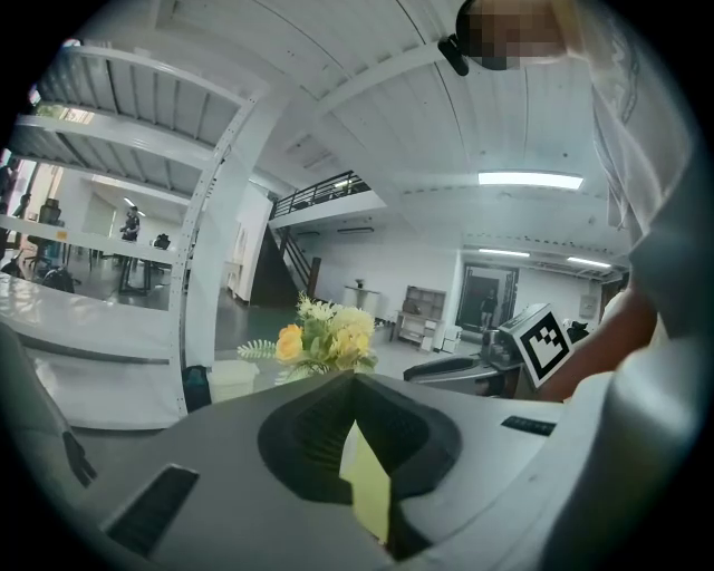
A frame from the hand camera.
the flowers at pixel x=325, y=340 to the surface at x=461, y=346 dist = 4.84 meters
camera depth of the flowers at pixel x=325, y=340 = 0.22 meters
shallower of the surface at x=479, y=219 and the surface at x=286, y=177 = the surface at x=479, y=219
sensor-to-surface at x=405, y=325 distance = 3.77 meters
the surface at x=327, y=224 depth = 5.43 meters
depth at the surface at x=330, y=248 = 5.46 meters
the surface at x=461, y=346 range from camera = 3.87 meters
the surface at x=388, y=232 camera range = 4.36 meters
